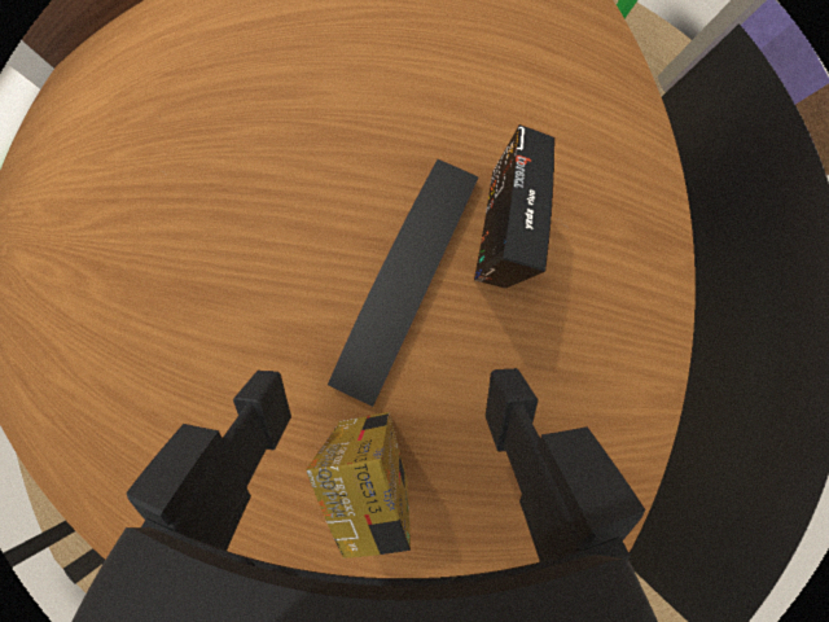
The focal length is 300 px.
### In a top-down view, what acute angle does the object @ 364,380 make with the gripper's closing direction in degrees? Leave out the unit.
64

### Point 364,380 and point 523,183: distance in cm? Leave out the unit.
12

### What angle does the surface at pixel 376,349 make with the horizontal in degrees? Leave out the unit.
0

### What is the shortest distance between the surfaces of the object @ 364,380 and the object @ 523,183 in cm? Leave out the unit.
1

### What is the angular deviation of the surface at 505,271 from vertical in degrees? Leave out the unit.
0

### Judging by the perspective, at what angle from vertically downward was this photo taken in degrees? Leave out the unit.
4

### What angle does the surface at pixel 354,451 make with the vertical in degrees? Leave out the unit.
0

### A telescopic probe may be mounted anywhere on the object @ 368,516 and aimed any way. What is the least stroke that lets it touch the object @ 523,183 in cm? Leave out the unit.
9

